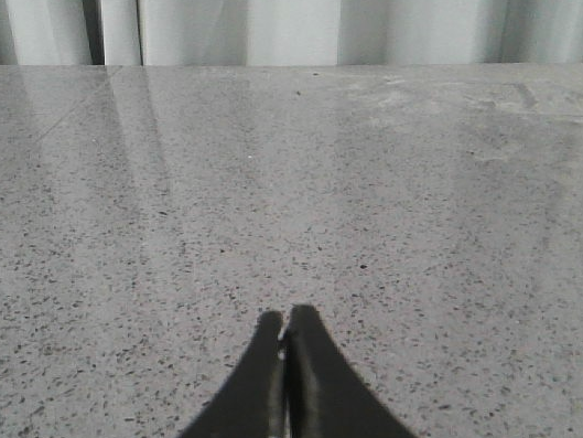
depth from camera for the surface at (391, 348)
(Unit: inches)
Roughly 9.0in.

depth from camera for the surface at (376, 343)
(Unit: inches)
Roughly 9.1in.

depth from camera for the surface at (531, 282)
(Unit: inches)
Roughly 10.5in.

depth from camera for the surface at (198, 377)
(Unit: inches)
Roughly 8.4in.

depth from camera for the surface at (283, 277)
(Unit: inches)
Roughly 10.7in.

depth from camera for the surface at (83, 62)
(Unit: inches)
Roughly 25.3in.

